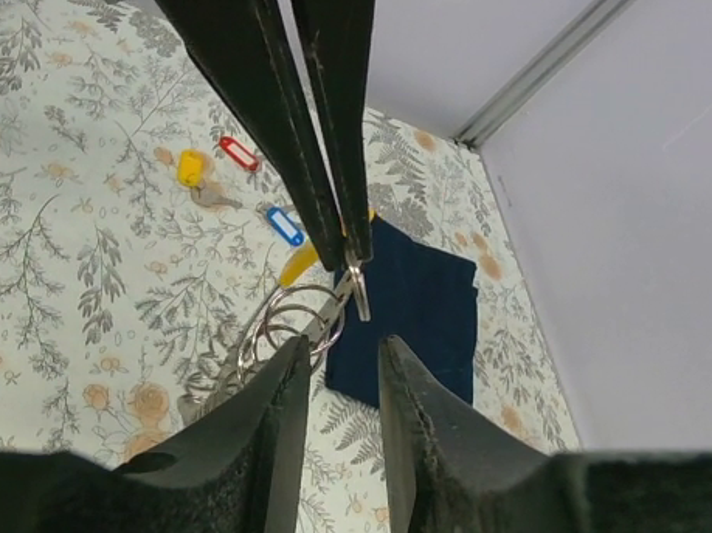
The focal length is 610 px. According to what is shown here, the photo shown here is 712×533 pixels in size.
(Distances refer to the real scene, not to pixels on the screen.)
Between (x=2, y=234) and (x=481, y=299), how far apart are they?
0.53 m

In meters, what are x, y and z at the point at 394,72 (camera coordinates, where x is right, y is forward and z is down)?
(0.057, 0.899, -0.287)

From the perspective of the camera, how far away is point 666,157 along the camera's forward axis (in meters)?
0.75

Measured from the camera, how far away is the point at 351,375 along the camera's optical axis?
0.55 m

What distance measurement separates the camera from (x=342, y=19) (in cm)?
11.8

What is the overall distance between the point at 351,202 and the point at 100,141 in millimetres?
468

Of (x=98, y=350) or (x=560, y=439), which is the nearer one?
(x=98, y=350)

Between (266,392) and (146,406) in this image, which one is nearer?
(266,392)

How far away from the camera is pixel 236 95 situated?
0.406 ft

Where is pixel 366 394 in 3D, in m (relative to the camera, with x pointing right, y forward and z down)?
(0.010, 0.550, 0.116)

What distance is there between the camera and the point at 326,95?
12.8 cm

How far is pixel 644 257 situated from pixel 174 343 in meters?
0.57

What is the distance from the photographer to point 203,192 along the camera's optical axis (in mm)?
585

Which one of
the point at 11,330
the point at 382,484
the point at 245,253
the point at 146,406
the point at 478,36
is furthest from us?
the point at 478,36

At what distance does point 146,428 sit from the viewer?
43.1cm

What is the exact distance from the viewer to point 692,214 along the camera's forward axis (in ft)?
2.31

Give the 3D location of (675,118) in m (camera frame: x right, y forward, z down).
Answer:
(0.392, 0.745, -0.182)

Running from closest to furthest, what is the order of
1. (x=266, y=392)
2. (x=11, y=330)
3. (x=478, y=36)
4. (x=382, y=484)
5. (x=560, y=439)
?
(x=266, y=392), (x=11, y=330), (x=382, y=484), (x=560, y=439), (x=478, y=36)

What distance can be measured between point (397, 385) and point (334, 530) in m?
0.41

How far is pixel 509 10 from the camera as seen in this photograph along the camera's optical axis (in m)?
0.84

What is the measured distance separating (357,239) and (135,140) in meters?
0.48

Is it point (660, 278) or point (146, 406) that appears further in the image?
point (660, 278)

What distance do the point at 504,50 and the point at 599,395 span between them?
509mm
